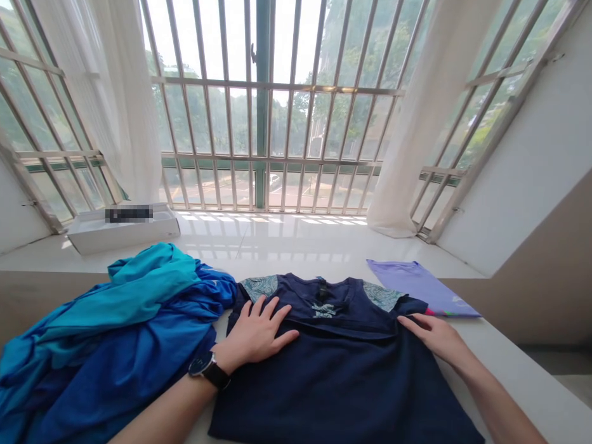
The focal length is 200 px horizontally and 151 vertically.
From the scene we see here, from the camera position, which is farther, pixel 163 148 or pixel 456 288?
pixel 456 288

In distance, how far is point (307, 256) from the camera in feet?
5.01

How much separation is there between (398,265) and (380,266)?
0.199ft

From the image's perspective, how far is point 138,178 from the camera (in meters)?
0.98

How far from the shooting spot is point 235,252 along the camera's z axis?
1.53 metres

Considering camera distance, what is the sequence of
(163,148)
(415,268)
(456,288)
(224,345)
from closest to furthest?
1. (224,345)
2. (415,268)
3. (163,148)
4. (456,288)

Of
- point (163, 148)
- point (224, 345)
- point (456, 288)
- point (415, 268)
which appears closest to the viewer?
point (224, 345)

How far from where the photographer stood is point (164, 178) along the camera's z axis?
3.635ft

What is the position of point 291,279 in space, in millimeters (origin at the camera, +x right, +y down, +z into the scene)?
(-14, 212, 550)

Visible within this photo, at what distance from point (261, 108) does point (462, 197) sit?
1.06 meters

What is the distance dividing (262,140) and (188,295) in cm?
104.2

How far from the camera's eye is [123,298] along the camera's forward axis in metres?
0.32

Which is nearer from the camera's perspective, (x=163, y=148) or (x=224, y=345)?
(x=224, y=345)

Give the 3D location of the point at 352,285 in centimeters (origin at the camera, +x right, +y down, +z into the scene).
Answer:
(15.1, 22.8, 54.6)

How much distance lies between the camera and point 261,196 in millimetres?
1259

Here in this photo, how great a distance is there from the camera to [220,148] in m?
1.04

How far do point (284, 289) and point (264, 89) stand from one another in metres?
1.12

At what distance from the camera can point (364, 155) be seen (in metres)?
1.16

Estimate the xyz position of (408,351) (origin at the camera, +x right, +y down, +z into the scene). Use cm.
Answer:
(20.3, 31.0, 37.0)

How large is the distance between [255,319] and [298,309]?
101 millimetres

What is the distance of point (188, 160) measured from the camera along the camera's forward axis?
1.05 meters

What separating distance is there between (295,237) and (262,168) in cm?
66.4

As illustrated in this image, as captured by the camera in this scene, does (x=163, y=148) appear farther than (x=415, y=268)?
Yes
